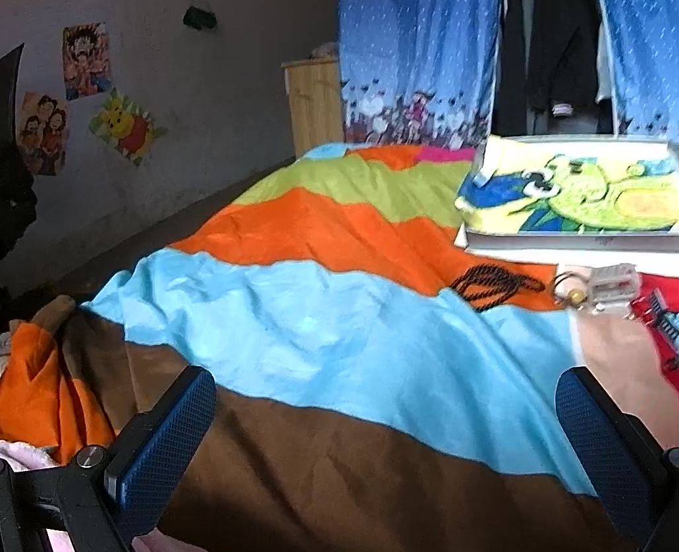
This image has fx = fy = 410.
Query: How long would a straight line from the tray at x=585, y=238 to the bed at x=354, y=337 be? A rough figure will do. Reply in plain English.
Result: 12 inches or so.
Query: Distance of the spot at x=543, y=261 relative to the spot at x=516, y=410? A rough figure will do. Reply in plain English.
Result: That's roughly 10 inches.
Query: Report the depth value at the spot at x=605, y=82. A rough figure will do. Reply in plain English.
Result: That's 42 inches.
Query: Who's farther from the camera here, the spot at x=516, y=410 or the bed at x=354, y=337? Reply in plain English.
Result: The bed at x=354, y=337 is more distant.
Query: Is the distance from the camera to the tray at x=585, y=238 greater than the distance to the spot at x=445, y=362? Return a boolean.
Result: True
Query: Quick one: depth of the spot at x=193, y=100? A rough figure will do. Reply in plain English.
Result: 81 inches.
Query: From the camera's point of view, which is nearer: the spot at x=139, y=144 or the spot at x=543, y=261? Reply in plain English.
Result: It looks like the spot at x=543, y=261 is nearer.
